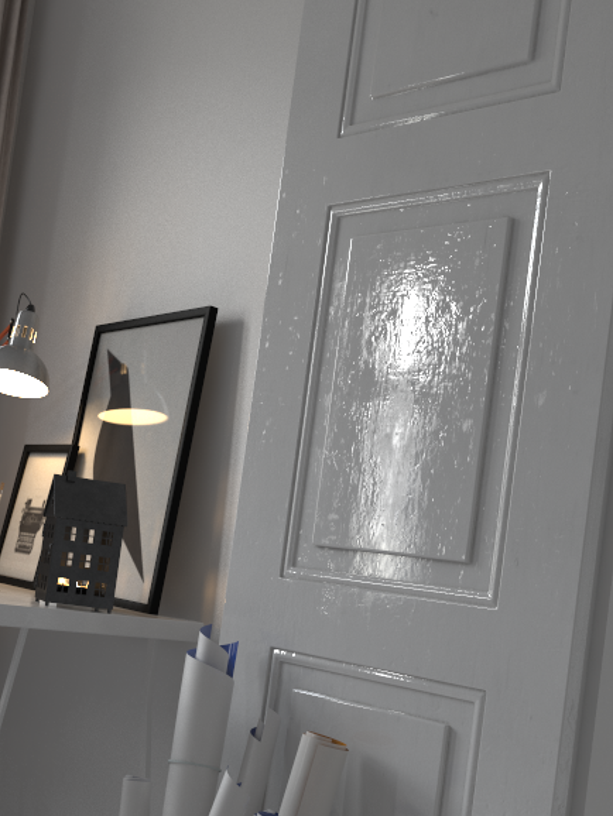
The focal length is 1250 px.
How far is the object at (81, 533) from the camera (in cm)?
231.3
